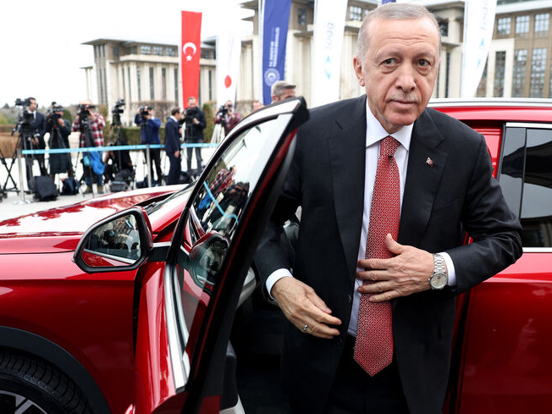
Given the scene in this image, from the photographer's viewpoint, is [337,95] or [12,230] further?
[337,95]

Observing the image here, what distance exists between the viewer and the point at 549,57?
2814 inches

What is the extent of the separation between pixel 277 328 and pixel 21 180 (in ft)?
27.1

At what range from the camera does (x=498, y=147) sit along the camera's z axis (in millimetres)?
1850

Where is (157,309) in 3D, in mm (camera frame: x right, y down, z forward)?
(-336, 290, 1535)

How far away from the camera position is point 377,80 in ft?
4.40

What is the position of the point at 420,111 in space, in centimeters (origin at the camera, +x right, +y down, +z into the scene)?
(36, -24, 133)

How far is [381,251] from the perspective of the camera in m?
1.38

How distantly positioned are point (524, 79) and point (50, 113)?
76.1 meters

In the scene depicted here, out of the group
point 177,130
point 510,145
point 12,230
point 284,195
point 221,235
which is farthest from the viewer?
point 177,130

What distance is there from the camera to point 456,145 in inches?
55.7

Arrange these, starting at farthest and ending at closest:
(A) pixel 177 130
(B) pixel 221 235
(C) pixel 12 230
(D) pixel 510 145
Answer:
(A) pixel 177 130, (C) pixel 12 230, (D) pixel 510 145, (B) pixel 221 235

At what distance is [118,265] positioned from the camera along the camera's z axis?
1.84 m

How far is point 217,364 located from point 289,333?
40 cm

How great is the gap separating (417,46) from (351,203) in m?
0.41

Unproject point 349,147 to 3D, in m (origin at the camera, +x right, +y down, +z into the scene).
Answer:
(0.19, -0.16, 1.40)

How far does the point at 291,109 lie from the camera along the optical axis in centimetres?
102

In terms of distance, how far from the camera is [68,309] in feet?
6.13

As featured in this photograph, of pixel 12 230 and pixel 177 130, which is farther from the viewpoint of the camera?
pixel 177 130

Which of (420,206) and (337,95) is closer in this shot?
(420,206)

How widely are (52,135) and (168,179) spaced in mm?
2376

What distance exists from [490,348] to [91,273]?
1353 millimetres

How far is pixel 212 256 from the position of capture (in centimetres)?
126
